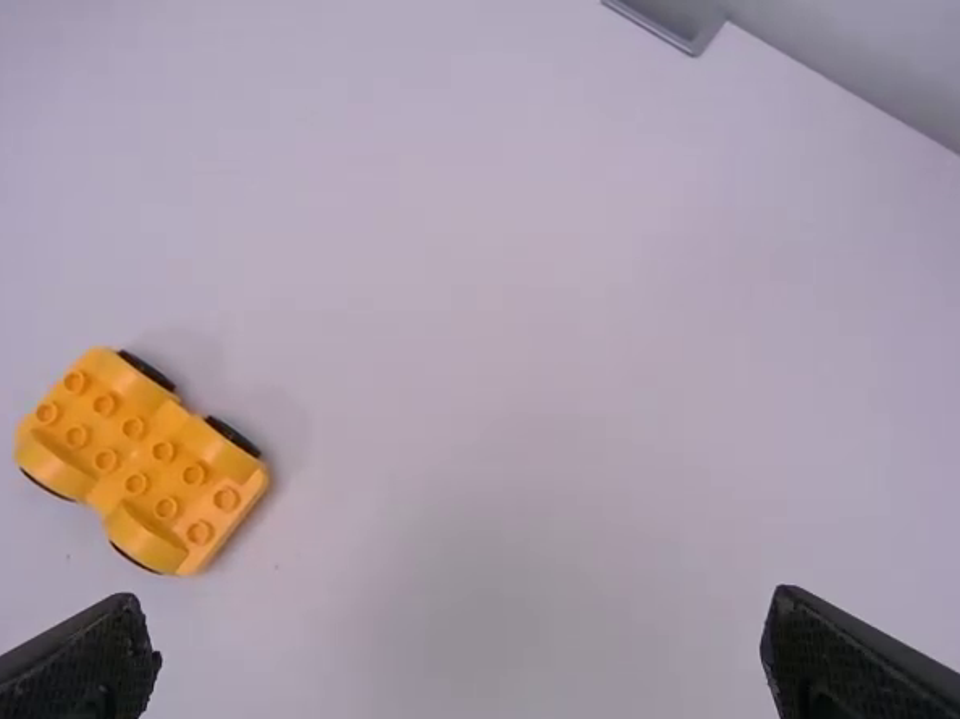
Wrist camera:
- Is the paler yellow block sitting left or right of the fingertips?
= left
- Estimate depth: the paler yellow block. In millimeters, please. Roughly is fine. Number only.
= 252
